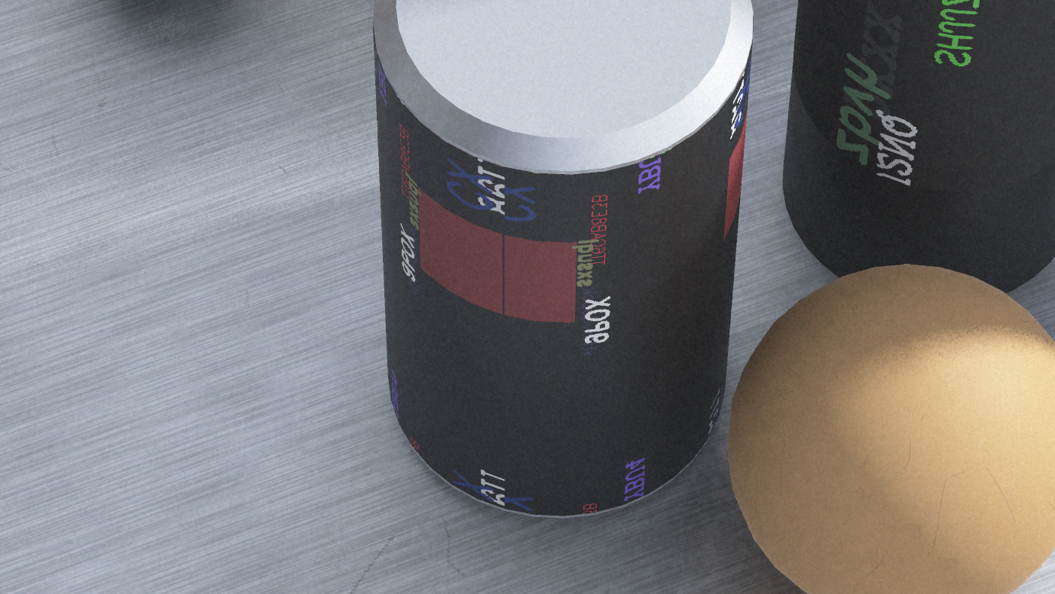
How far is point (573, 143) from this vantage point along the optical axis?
716 mm

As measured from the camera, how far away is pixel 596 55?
72.6 centimetres

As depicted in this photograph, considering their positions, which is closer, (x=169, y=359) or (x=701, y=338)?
(x=701, y=338)

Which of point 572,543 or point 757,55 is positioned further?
point 757,55

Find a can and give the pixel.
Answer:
[559, 238]

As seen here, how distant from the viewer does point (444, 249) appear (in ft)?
2.458

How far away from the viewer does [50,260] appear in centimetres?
84.9

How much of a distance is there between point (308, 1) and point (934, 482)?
0.201 m

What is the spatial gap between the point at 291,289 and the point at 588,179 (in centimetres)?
14.0

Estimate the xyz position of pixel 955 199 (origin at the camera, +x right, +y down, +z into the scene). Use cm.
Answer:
(8.2, -1.9, 81.3)

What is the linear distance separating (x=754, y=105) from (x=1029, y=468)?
139 millimetres

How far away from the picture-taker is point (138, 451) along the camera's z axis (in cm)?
82.4

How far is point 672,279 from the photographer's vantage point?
756 millimetres

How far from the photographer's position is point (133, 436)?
826 millimetres

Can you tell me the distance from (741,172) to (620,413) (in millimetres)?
53

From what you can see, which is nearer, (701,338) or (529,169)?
(529,169)

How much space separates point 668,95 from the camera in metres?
0.721

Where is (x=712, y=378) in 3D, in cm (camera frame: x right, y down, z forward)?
(3.5, 1.5, 80.3)
